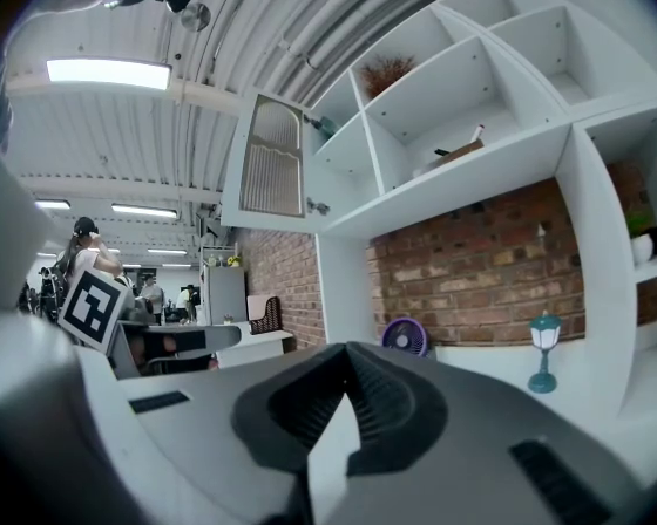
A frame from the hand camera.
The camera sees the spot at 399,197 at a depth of 37.2cm.
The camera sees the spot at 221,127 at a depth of 156.5cm.
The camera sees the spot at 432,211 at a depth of 46.0cm.
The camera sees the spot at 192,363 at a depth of 16.0cm.
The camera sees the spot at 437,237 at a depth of 55.2cm.
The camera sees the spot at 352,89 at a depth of 57.0cm.
